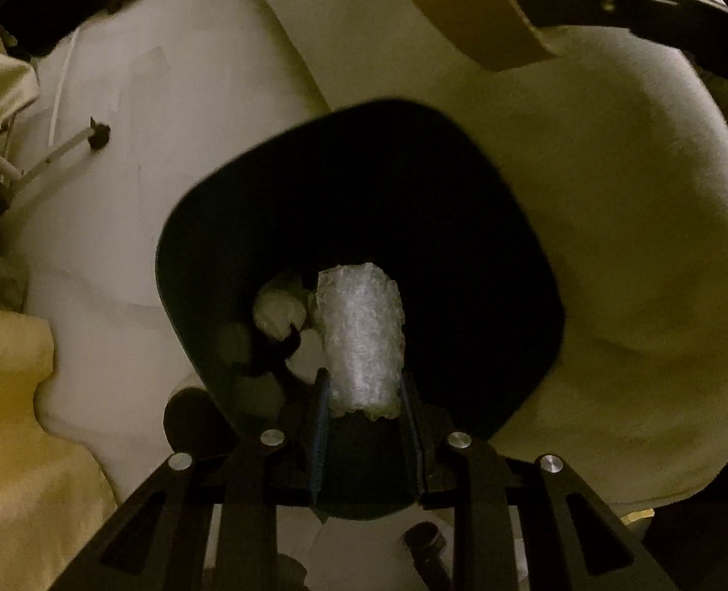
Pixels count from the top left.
As far as I can tell, the point at (257, 112) is 45 centimetres from the camera.
Behind the point at (571, 116), at a greater camera distance, sits the point at (163, 165), by 28 centimetres.
Seen from the camera, the point at (530, 75) lies at a depth of 13 centimetres.
In the depth comparison of the point at (197, 236) and the point at (144, 379), the closer one is the point at (197, 236).
